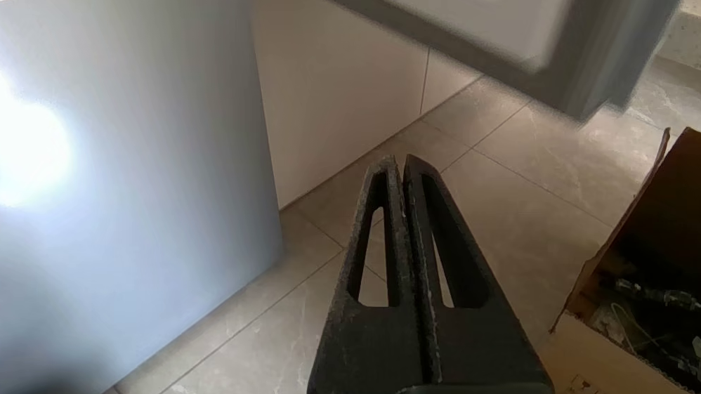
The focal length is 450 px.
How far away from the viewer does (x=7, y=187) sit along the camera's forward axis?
1.923 feet

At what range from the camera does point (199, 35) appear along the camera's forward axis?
67.2 centimetres

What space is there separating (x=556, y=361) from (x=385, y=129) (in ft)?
2.54

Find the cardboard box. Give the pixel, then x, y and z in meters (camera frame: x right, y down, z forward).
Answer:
[613,364], at (0.417, 0.266, 0.709)

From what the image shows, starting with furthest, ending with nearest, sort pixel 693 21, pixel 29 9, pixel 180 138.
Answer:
pixel 180 138
pixel 29 9
pixel 693 21

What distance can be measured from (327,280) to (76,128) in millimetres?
674

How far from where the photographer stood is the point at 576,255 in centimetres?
117.3

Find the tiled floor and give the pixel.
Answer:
[523,204]

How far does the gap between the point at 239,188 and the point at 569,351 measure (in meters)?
0.67

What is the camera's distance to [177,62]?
26.37 inches

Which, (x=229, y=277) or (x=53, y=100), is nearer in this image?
(x=53, y=100)

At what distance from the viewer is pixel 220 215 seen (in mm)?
912

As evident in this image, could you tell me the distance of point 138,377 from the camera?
0.98 metres

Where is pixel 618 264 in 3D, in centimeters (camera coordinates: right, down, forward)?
(67.9, 17.1, 112.7)

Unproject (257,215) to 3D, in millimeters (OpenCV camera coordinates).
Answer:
(-202, 39, 991)

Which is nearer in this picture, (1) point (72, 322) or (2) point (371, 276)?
(1) point (72, 322)

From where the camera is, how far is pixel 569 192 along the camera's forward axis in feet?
4.37

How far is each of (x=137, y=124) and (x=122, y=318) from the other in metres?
0.40

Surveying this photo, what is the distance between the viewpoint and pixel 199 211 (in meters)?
0.86
